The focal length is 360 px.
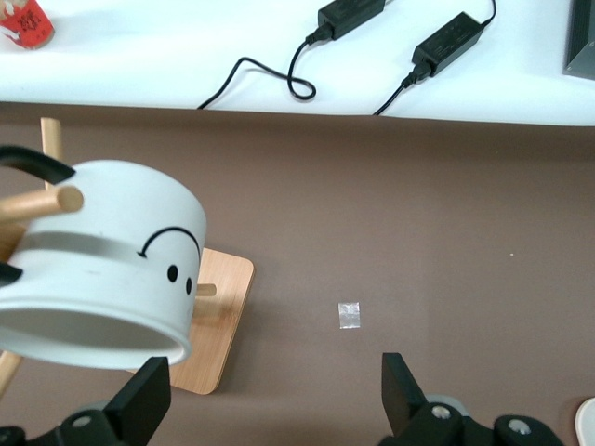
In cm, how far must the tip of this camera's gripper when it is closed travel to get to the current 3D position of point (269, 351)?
26.3

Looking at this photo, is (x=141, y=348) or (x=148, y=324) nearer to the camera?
(x=148, y=324)

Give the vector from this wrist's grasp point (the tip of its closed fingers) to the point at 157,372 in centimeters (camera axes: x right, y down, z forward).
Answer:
(-4.5, -0.6, -2.6)

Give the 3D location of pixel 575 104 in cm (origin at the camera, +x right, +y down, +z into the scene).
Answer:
(40.5, -18.0, 52.4)

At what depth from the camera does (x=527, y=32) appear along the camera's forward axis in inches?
22.56

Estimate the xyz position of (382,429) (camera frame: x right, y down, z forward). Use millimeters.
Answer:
(88, 217, 382)

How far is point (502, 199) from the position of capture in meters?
0.468

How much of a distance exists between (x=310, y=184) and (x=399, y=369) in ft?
1.214

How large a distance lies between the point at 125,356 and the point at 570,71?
68.5 centimetres

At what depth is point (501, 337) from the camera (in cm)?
41.0

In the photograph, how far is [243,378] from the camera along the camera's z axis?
0.404 m

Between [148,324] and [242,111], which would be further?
[242,111]

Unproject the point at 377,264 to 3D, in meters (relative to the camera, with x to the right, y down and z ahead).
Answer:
(0.095, 0.046, 0.444)

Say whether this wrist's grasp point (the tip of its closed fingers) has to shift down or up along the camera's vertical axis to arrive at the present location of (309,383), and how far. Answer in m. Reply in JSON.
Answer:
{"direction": "down", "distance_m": 0.112}

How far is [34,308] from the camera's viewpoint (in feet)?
0.456

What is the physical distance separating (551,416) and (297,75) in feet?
1.784

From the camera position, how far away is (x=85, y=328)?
199 millimetres

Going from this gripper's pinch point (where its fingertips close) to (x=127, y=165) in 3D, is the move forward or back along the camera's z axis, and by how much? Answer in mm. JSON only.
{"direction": "forward", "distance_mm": 22}

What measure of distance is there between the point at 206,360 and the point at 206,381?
2.1cm

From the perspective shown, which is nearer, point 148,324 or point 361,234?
point 148,324

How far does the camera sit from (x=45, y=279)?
144 millimetres

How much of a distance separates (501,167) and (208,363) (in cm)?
44.9

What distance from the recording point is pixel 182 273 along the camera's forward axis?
7.18 inches

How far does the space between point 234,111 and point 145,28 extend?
0.241 m

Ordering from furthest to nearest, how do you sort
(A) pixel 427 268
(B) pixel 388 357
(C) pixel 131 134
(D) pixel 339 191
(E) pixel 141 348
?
(C) pixel 131 134 > (D) pixel 339 191 > (A) pixel 427 268 > (E) pixel 141 348 > (B) pixel 388 357

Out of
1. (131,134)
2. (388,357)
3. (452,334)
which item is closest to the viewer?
(388,357)

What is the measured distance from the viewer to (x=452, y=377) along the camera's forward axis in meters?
0.397
